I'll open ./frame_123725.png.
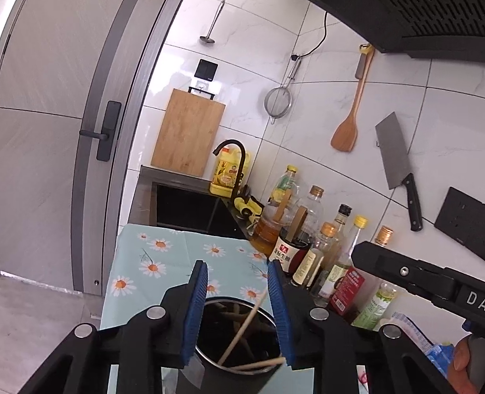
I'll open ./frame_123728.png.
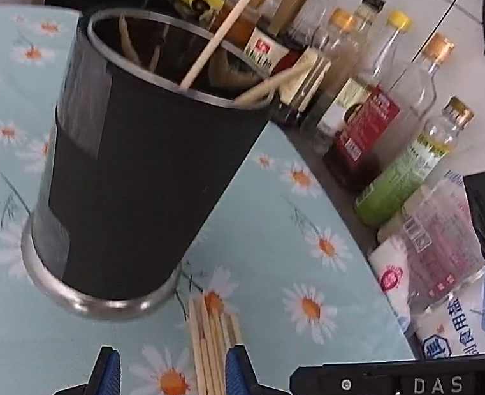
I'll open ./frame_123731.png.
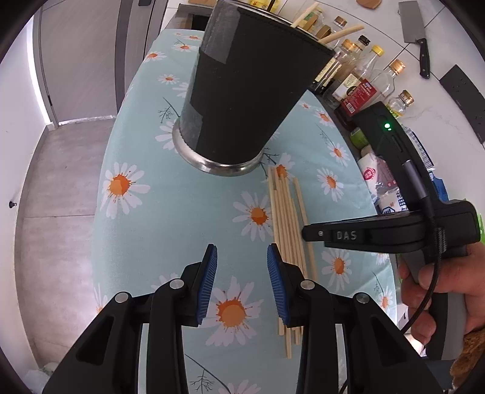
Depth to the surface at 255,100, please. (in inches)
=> It's 5.0 in away.
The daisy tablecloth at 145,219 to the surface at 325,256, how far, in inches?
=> Around 8.2 in, point to point.
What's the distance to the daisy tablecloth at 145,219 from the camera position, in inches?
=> Close to 6.1 in.
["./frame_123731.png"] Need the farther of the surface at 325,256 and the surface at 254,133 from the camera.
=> The surface at 325,256, by depth.
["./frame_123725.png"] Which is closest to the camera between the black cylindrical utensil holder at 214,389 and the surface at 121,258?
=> Closer: the black cylindrical utensil holder at 214,389
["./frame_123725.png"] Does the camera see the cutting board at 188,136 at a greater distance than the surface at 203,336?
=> yes
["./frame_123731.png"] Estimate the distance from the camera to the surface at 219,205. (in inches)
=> Roughly 7.4 in from the viewpoint.
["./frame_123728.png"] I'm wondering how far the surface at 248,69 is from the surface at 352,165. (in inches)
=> About 13.5 in.
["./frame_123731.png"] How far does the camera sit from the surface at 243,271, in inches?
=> Close to 6.7 in.
